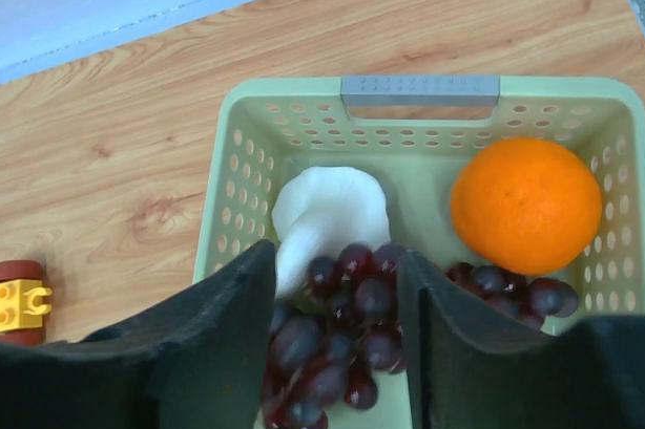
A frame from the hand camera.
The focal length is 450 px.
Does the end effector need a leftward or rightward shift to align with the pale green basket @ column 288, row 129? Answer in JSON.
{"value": "left"}
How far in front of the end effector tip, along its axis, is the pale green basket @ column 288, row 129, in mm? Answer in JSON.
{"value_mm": 125}
